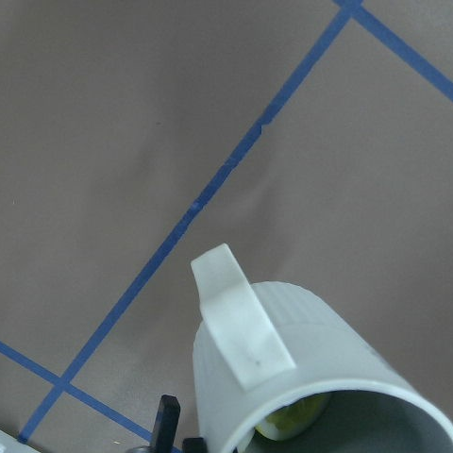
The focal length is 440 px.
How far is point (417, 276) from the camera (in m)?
0.370
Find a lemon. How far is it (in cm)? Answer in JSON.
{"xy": [293, 419], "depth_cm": 21.4}
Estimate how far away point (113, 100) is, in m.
0.335
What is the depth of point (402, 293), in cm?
37.5
